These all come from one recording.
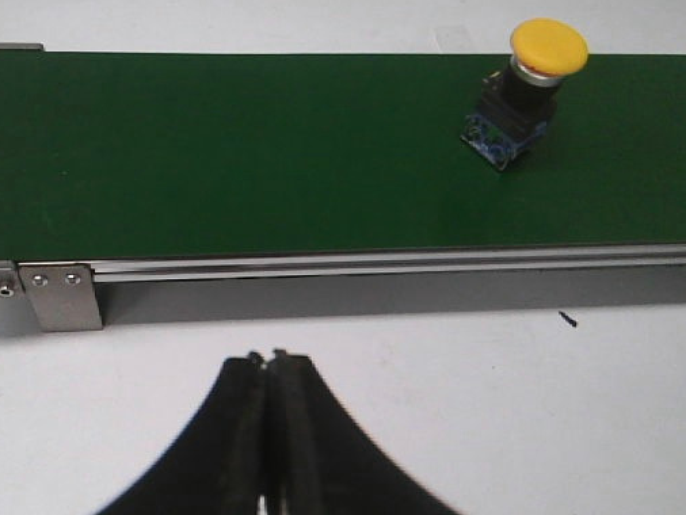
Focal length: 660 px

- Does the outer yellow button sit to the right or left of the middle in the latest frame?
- right
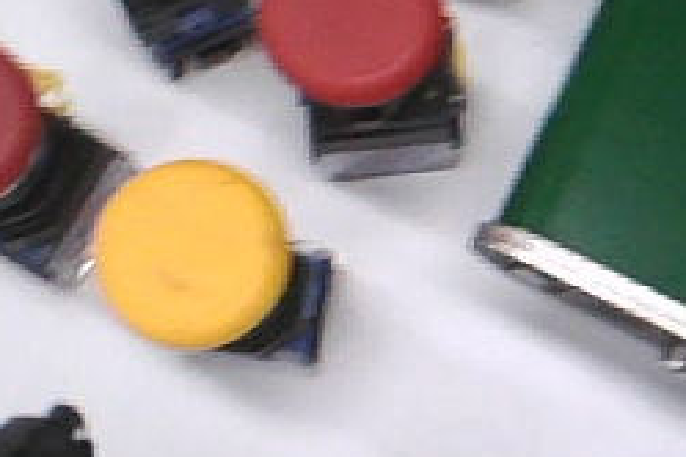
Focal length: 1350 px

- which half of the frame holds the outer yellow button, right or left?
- left
